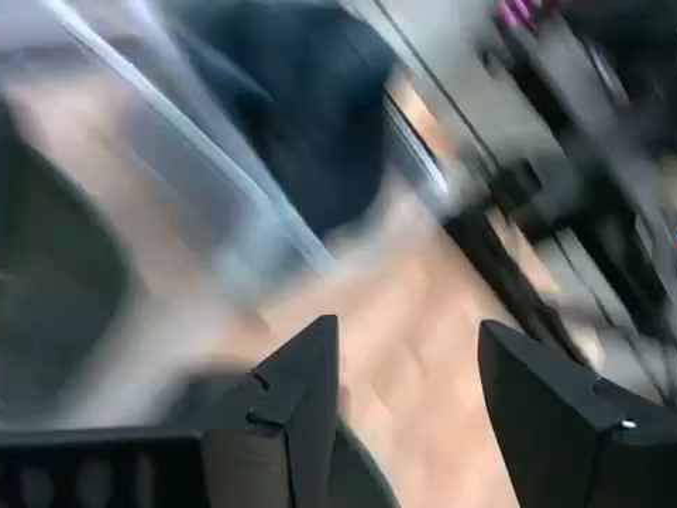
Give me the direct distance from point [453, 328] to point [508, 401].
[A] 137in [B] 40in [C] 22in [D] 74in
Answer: C
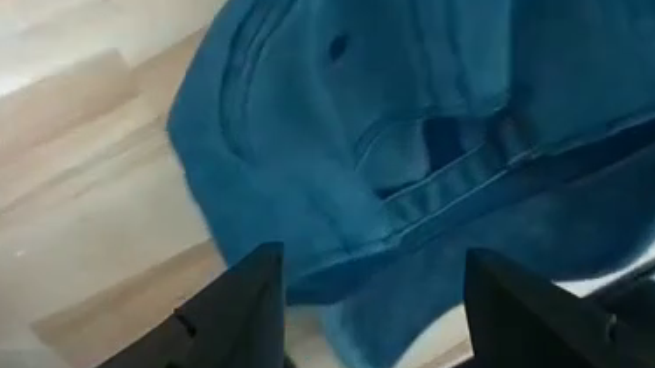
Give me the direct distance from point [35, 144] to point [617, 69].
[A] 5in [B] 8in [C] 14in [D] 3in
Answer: B
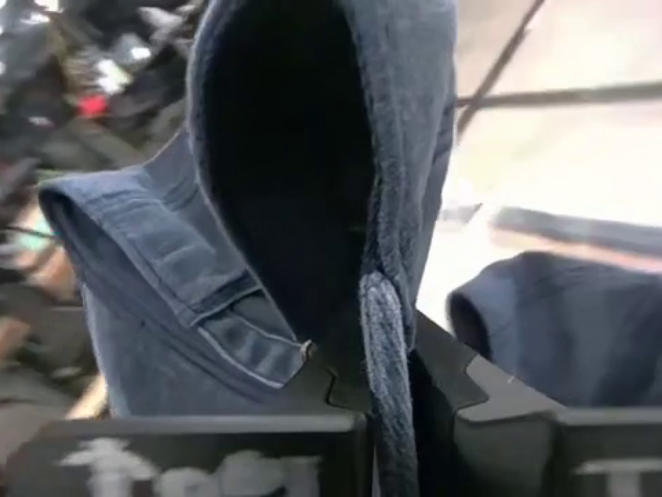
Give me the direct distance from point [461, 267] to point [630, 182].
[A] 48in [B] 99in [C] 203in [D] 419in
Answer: A
